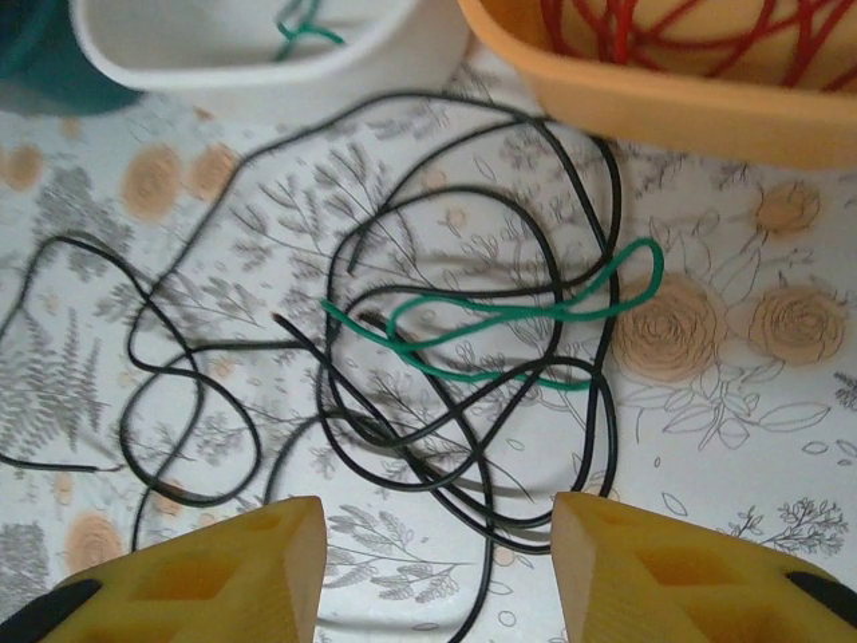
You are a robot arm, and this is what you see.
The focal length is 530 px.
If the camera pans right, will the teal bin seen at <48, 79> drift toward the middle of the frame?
No
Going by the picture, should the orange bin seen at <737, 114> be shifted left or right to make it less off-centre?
Left
